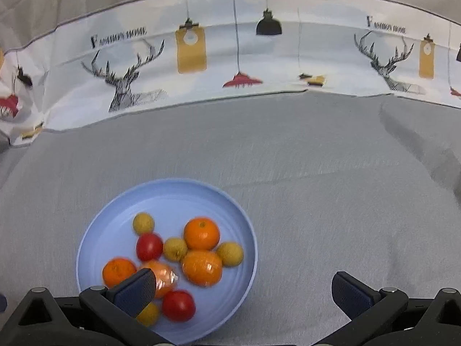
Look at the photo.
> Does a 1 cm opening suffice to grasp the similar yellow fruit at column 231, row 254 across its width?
no
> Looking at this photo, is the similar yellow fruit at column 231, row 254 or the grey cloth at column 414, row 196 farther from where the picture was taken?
the grey cloth
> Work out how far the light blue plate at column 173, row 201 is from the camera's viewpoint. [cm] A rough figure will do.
approximately 32 cm
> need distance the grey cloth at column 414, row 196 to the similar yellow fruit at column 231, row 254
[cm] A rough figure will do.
approximately 27 cm
